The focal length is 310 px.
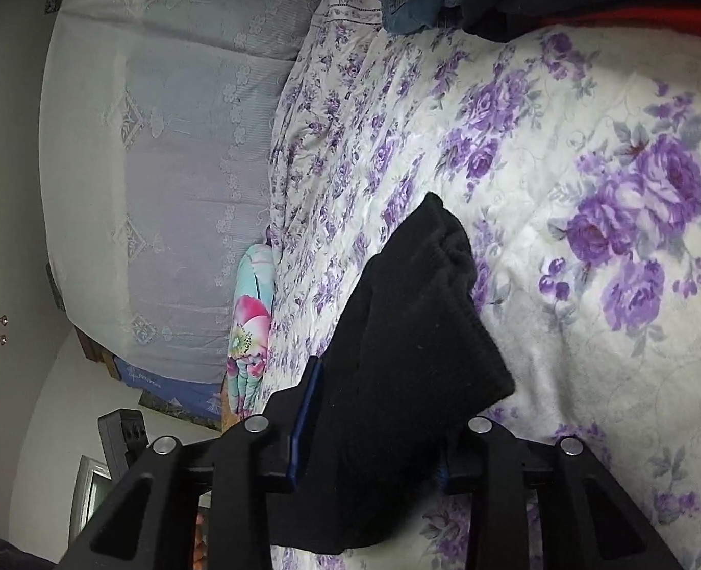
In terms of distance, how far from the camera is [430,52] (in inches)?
8.51

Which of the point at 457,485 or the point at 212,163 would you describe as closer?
the point at 457,485

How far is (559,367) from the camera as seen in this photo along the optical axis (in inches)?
2.49

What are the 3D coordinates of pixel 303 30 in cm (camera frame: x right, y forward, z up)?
(-12.5, 56.9, 61.2)

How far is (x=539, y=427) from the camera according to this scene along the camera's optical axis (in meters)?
0.064

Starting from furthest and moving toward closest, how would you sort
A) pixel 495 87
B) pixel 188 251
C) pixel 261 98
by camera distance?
pixel 188 251
pixel 261 98
pixel 495 87

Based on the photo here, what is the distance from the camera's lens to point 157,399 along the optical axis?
72.39 inches

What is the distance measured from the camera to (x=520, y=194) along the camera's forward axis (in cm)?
9.2

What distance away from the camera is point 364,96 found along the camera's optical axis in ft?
1.595

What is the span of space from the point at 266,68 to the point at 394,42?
398 mm

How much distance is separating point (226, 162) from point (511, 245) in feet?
2.942

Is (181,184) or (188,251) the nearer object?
(181,184)

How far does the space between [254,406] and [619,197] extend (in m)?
0.974

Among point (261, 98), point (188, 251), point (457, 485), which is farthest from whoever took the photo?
point (188, 251)

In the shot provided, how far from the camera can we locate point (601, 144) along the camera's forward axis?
59 mm

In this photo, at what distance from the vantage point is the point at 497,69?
117 mm

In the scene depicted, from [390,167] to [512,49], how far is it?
143 mm

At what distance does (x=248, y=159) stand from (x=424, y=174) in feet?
2.528

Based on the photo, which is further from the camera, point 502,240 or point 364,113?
point 364,113

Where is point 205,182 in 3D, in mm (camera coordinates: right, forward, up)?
(-450, 860, 314)

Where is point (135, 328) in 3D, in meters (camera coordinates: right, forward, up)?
(-0.995, 1.194, -0.195)

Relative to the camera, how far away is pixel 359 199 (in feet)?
1.052

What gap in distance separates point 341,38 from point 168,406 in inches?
90.48
